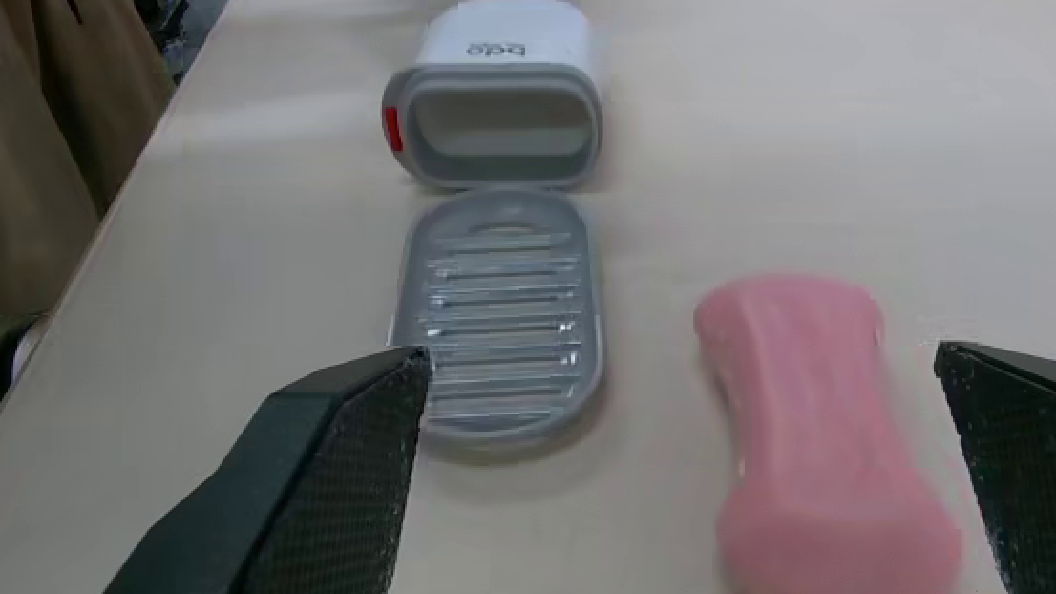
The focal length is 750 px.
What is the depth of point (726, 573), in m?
0.135
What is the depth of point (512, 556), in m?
0.137
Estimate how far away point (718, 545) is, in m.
0.140
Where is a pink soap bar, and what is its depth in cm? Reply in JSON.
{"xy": [833, 533], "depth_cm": 12.8}
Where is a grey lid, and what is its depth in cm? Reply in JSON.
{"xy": [499, 295], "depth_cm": 19.7}
